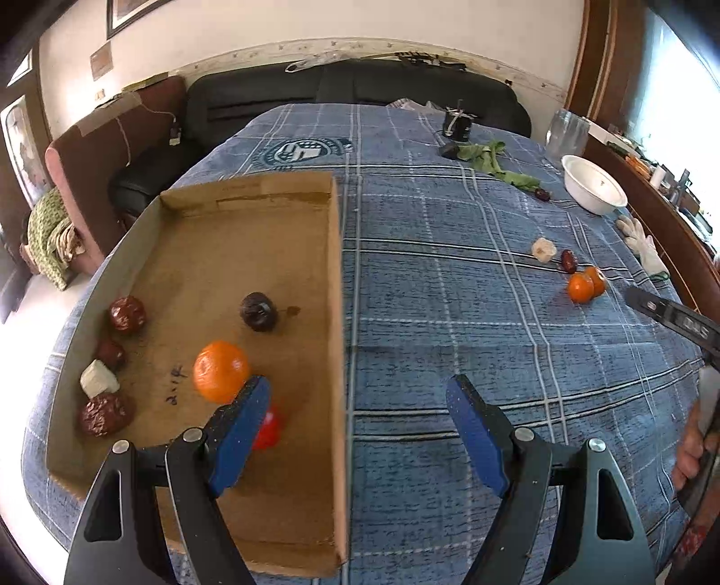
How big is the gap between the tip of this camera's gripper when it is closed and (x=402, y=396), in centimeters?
4.7

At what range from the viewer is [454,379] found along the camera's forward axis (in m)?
0.107

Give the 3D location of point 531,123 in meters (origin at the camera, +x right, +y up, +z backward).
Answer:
(0.904, 0.944, -1.012)

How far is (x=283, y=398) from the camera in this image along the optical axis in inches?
6.07

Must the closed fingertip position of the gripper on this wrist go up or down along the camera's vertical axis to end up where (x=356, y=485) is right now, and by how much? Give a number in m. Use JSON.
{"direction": "down", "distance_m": 0.065}

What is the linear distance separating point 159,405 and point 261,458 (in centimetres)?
8.0

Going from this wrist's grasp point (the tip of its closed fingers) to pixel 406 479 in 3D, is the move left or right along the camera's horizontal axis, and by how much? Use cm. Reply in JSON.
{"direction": "right", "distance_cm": 2.7}

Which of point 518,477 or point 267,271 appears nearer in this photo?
point 518,477

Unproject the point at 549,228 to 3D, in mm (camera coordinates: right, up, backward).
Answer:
(249, 97, -290)

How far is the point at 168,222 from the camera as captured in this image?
0.249 meters

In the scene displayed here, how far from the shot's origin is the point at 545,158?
454mm

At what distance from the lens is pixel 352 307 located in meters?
0.202

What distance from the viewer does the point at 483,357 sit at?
0.181 m

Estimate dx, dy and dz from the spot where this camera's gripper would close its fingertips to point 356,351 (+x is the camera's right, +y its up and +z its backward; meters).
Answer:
(-0.001, 0.003, -0.050)

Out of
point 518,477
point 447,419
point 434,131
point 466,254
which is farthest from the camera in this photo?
point 434,131

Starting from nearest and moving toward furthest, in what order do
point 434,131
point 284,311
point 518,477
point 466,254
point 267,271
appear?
point 518,477
point 284,311
point 267,271
point 466,254
point 434,131

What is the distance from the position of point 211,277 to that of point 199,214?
0.352ft

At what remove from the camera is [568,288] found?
0.220m

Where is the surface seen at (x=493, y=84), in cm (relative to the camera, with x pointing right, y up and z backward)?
(65.1, 105.6, -90.7)

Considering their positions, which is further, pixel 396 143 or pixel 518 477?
pixel 396 143

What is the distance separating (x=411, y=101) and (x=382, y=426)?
1.016m

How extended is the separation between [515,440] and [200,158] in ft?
5.297

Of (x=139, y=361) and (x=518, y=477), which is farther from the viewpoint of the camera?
(x=139, y=361)

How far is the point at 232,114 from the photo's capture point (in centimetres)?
108.1

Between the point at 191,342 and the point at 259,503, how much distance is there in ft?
0.387

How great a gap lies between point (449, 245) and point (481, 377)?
0.132 metres

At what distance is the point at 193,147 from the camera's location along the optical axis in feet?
3.703
